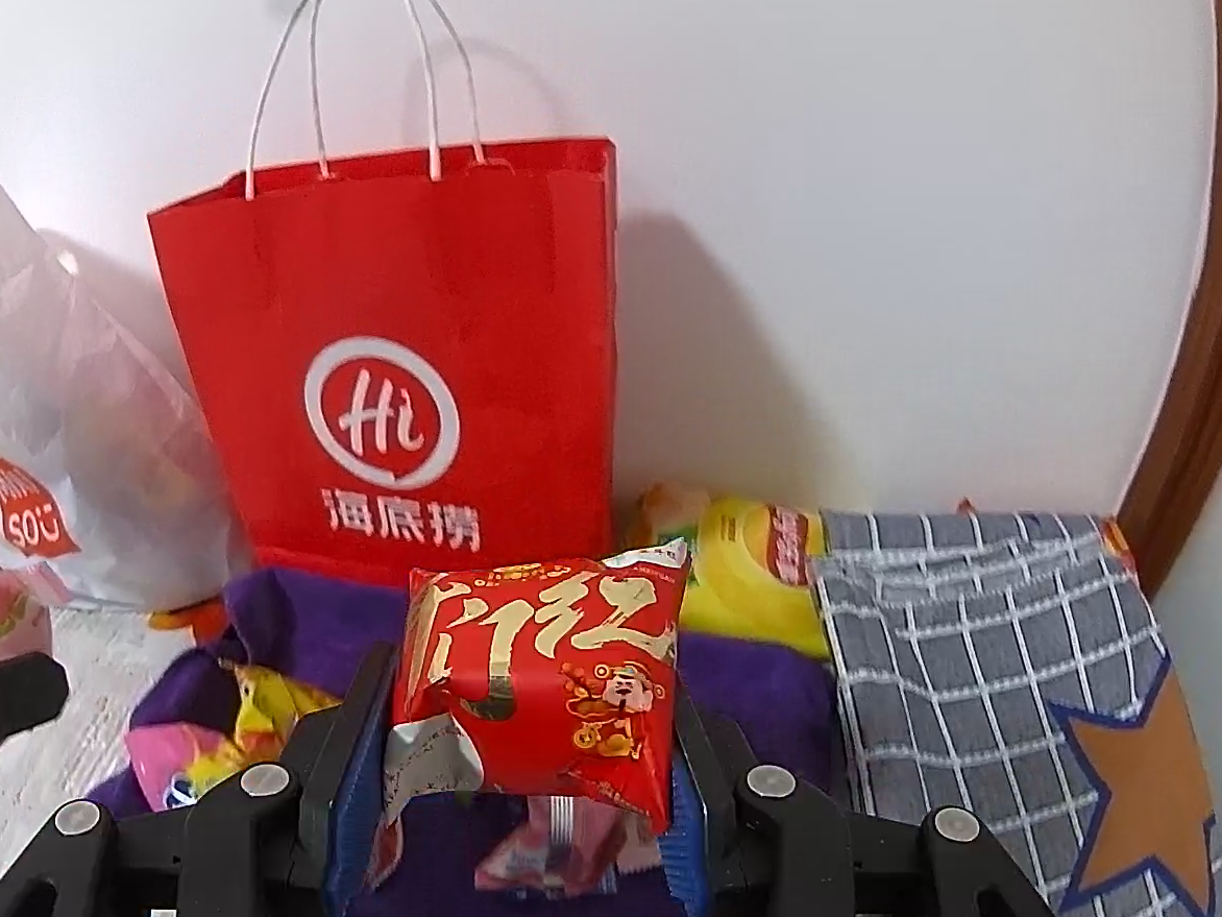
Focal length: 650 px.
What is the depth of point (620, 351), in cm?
39.3
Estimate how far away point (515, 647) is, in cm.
9.2
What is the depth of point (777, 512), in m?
0.395
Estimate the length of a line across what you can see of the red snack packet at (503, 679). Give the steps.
Real size ~ 4.1 cm
Edges: (399, 675), (671, 687)
Size in the image = sqrt((671 - 399)**2 + (687 - 675)**2) = 272 px
